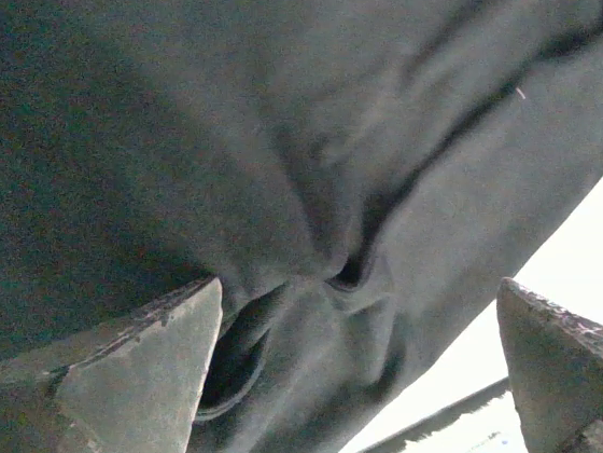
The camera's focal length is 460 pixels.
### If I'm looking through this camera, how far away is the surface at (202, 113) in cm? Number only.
13.6

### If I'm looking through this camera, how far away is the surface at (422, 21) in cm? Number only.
15.9

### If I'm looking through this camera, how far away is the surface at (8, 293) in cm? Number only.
13.6

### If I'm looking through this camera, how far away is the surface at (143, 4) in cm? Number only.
11.6

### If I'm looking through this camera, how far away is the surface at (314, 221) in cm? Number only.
17.0

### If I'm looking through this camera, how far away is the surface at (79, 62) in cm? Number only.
11.8

